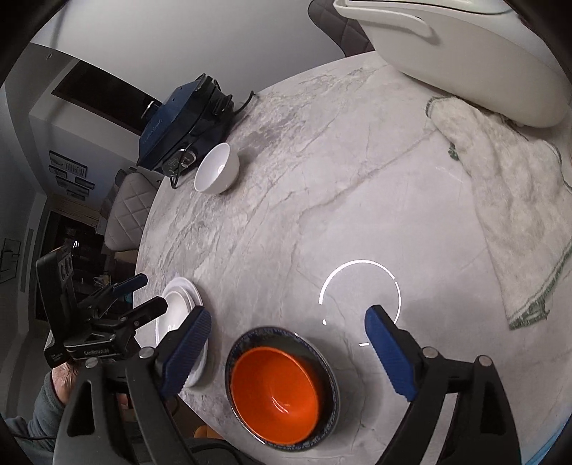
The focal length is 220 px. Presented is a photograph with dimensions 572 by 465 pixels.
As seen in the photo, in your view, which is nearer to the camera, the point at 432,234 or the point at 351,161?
the point at 432,234

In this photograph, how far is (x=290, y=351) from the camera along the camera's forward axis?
20.0 cm

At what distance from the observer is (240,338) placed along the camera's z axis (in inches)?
9.05

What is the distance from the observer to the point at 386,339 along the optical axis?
0.088 m

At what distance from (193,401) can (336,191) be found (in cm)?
45.5

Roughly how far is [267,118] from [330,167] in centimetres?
23.9

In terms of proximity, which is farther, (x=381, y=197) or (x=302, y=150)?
(x=302, y=150)

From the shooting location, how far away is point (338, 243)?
250 millimetres

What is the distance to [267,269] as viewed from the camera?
0.301m

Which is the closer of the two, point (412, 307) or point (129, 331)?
point (129, 331)

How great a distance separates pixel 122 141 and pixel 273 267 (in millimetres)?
2370

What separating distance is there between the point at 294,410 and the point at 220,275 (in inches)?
9.58

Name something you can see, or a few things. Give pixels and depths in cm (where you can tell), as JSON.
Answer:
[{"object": "white cloth", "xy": [507, 186]}, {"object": "blue-patterned bowl", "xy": [323, 360], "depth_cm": 17.0}, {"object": "orange bowl", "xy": [275, 400], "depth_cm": 21.6}]

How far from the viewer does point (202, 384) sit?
0.322 meters

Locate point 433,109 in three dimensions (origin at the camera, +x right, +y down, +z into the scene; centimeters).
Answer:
(17.3, -16.5, 17.7)

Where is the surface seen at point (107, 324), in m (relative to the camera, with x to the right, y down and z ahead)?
(-0.162, 0.068, 0.139)

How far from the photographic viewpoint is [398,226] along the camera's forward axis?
0.696ft

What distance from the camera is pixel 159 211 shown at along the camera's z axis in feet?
2.148
